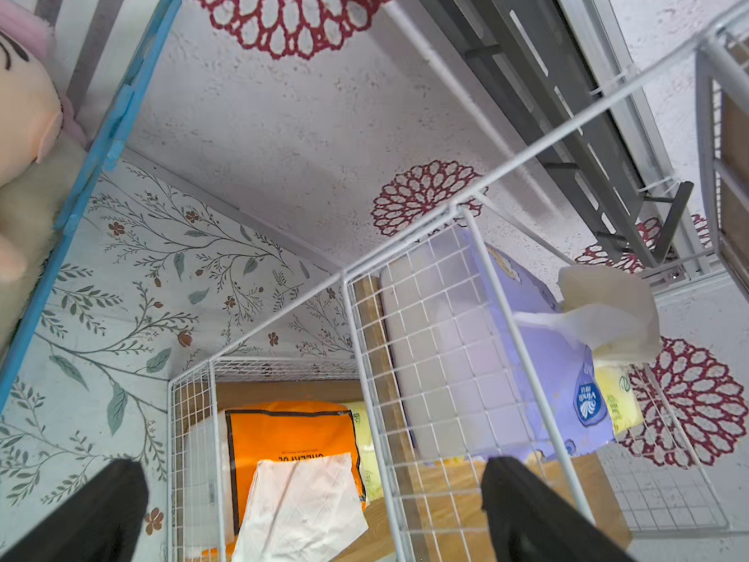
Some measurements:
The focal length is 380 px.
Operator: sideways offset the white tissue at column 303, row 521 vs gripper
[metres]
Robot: left 0.016
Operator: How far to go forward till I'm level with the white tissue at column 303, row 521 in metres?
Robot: 0.120
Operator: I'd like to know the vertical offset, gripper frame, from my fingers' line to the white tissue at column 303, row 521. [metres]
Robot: down 0.220
